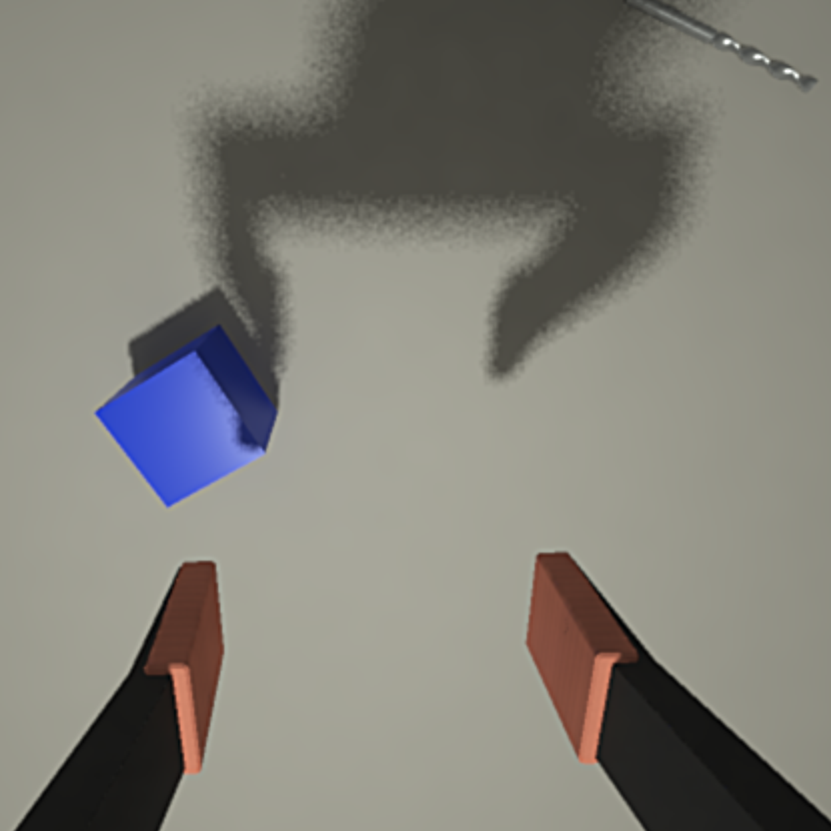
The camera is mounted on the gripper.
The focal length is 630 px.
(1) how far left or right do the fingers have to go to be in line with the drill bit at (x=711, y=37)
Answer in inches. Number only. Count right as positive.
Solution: +3.7
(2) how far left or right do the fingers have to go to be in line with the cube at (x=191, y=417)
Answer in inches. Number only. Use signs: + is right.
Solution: -1.9
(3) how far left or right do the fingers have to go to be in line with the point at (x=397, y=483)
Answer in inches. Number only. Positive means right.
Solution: +0.7
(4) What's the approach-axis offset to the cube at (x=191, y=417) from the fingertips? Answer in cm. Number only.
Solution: 6.2
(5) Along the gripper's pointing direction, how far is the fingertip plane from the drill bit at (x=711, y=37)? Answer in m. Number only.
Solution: 0.086
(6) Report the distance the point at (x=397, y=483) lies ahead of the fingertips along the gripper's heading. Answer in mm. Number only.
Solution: 94
